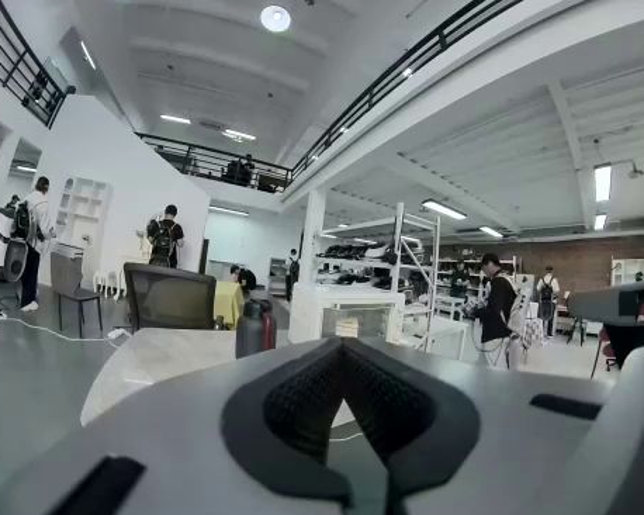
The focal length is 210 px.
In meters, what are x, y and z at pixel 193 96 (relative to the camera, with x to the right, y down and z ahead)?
(-3.972, -4.663, 4.833)

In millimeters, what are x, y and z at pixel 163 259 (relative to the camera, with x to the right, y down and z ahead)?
(-2436, 75, 2919)

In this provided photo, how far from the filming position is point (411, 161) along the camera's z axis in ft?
8.404

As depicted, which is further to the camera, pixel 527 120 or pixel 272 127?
pixel 272 127

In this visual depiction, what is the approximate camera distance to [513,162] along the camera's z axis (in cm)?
191.0

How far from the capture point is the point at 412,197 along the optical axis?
3.921 meters

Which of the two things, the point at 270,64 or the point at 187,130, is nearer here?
the point at 270,64

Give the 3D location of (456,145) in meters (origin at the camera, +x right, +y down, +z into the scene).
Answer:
(1.545, -1.282, 1.965)

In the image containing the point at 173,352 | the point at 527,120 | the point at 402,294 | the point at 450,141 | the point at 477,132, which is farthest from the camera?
the point at 450,141

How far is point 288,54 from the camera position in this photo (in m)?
3.686

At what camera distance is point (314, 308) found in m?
0.698

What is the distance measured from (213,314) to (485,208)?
4.926 m

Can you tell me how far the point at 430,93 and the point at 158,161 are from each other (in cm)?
430.6

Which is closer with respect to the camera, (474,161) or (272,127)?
(474,161)

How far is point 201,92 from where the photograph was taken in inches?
185.82

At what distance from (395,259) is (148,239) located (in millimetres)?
3913

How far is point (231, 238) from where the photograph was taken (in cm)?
561.7

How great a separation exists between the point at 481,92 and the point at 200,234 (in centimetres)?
429.0

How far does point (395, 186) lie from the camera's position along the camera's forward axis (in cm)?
352.3

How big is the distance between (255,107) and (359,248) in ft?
19.450

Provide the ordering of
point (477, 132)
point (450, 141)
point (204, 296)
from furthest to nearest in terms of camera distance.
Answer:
point (450, 141)
point (477, 132)
point (204, 296)

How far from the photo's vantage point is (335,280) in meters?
2.866

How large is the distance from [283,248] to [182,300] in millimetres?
5225
